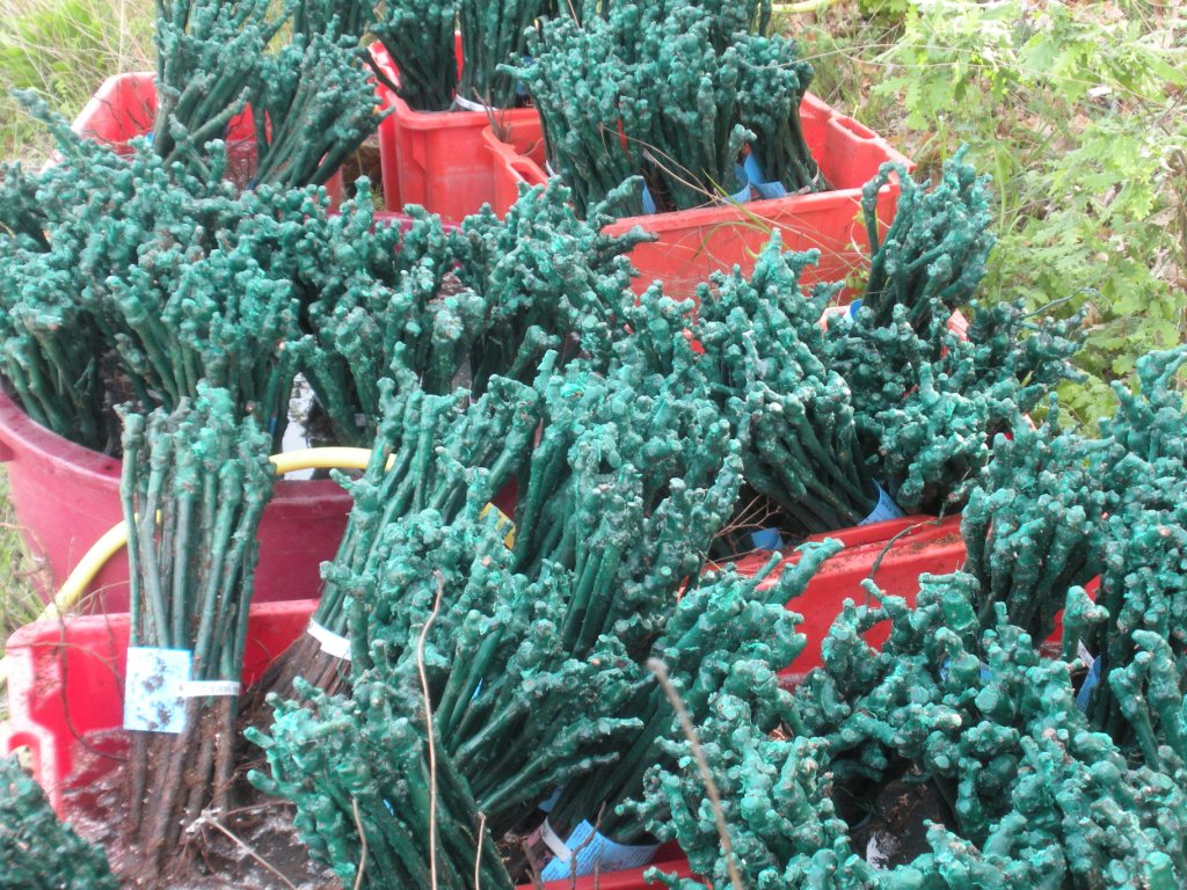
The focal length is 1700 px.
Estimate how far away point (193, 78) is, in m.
1.735
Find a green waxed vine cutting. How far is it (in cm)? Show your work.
Position in the image: (191, 598)
Edges: (155, 873), (202, 388)
Apparent size = √((202 − 155)² + (873 − 388)²) = 487 px
True size ≈ 33.1 cm
Distance from the camera = focal length × true size ÷ apparent size = 1700 × 33.1 ÷ 487 = 115.5 cm
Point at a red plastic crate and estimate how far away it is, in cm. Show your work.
Position in the image: (735, 223)
Edges: (493, 204), (891, 208)
Apparent size = √((891 − 493)² + (208 − 204)²) = 398 px
True size ≈ 41.3 cm
Distance from the camera = focal length × true size ÷ apparent size = 1700 × 41.3 ÷ 398 = 176.4 cm
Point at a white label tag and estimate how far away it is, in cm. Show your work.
Position in the image: (155, 688)
Edges: (150, 731), (160, 649)
Apparent size = √((160 − 150)² + (731 − 649)²) = 83 px
True size ≈ 5.5 cm
Distance from the camera = focal length × true size ÷ apparent size = 1700 × 5.5 ÷ 83 = 112.7 cm
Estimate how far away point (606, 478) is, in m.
1.045
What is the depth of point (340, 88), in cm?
167.0
